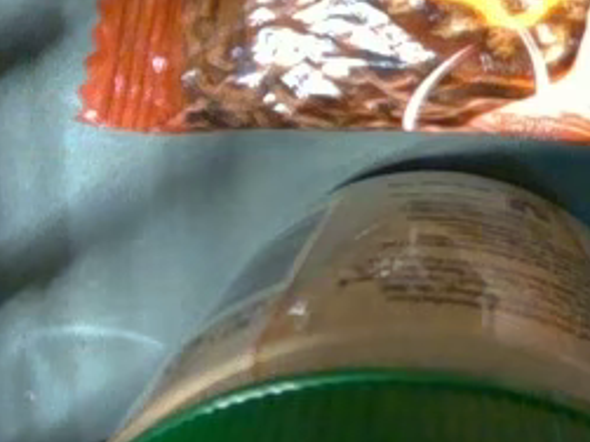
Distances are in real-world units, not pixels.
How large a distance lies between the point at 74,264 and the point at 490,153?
0.069 metres

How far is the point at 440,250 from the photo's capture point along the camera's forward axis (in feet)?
0.277

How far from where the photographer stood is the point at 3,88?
0.120 meters

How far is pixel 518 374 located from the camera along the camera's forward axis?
0.064 meters

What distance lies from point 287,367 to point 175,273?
6.2cm

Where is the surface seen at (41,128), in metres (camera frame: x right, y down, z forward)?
(-0.037, -0.014, 0.121)

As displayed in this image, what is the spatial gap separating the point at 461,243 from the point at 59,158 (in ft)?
0.220

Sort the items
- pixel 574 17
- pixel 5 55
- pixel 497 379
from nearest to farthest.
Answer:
1. pixel 497 379
2. pixel 574 17
3. pixel 5 55

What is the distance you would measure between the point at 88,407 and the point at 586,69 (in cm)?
10.0

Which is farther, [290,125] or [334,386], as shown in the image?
[290,125]

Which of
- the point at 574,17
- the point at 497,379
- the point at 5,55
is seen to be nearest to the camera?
the point at 497,379

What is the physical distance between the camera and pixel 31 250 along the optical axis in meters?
0.129

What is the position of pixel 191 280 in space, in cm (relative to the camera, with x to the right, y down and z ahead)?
(-1.6, 1.0, 12.7)

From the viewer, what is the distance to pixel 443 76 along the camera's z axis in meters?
0.092

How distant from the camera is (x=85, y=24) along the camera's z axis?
11.4cm

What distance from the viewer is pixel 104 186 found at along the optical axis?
0.124 metres

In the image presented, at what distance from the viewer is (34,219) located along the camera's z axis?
0.417 feet

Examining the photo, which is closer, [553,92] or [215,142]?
[553,92]

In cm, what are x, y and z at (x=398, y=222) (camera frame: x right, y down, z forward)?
(1.3, 0.0, 9.3)

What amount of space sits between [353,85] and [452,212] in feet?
0.066

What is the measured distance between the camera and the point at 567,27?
8.6 centimetres

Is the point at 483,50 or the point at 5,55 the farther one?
the point at 5,55
